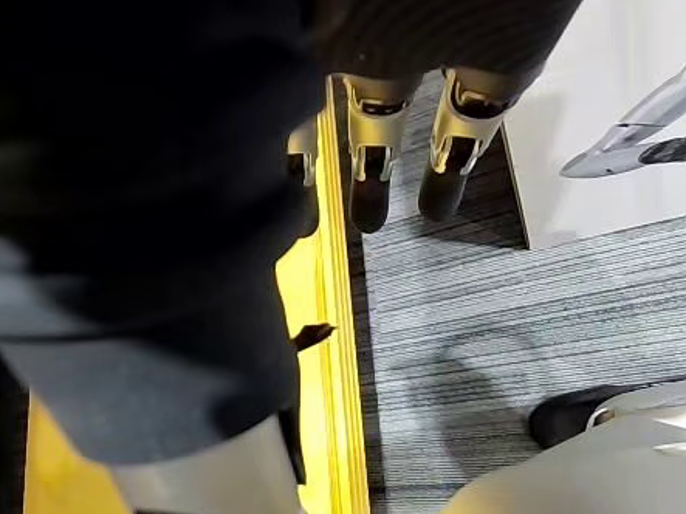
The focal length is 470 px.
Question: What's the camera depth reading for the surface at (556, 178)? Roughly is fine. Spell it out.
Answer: sixteen inches

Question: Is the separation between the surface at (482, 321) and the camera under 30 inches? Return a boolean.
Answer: true

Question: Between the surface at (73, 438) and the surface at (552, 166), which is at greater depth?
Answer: the surface at (552, 166)

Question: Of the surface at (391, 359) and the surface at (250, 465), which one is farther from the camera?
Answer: the surface at (391, 359)

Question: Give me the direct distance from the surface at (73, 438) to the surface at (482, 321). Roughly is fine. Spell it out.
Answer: twenty-two inches

